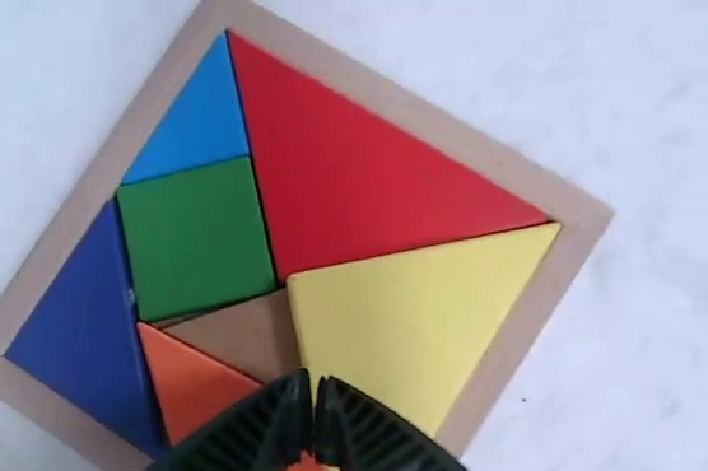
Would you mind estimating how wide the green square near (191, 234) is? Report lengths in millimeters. Roughly 36 mm.
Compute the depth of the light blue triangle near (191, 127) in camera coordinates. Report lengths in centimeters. 15.3 cm from the camera.
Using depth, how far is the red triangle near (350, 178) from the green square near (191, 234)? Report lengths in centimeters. Around 4.4 cm.
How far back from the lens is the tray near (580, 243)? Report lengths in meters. The tray near (580, 243) sits about 0.146 m away.
